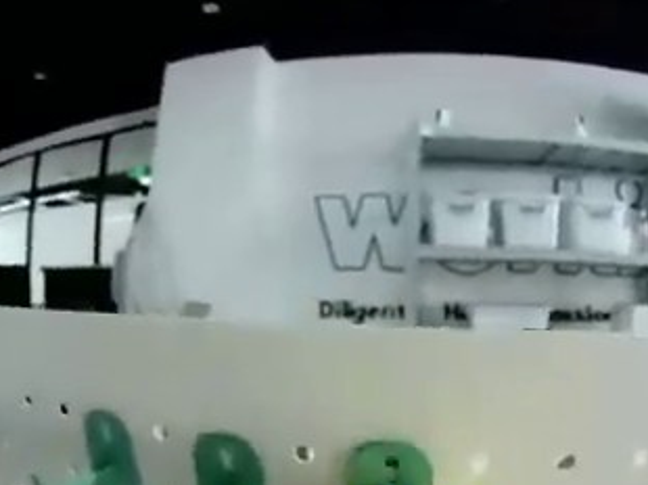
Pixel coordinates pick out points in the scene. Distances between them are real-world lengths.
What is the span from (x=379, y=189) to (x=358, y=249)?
1.275 ft

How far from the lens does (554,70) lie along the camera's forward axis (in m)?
2.435

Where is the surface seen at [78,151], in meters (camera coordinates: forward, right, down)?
(3.825, -2.429, -0.943)

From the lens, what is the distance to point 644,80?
2267 mm

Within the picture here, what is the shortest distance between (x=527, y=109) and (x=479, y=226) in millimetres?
1100

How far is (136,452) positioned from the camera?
0.135 metres

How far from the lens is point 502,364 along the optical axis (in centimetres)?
10.9

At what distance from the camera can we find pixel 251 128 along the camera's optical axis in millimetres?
2635

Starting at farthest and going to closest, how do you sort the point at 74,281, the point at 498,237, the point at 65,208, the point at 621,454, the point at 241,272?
the point at 65,208 > the point at 74,281 > the point at 241,272 > the point at 498,237 > the point at 621,454

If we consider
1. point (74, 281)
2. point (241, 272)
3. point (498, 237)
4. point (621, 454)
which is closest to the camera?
point (621, 454)

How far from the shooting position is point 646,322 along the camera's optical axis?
177.7 centimetres

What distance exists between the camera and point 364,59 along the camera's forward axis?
9.043 feet

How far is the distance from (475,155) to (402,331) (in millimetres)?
2307

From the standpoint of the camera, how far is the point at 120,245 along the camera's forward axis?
141.98 inches

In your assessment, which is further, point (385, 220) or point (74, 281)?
point (74, 281)

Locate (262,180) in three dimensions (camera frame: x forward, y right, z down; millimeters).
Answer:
(2703, -383, -382)

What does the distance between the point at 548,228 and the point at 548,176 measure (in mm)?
715

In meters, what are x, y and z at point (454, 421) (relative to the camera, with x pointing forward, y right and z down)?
(0.111, 0.035, 0.049)

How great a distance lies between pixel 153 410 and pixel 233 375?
3.5 centimetres

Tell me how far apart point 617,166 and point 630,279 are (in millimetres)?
687

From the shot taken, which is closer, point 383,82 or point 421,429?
point 421,429

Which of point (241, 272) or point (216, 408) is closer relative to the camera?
point (216, 408)

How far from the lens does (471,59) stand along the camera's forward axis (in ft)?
8.454
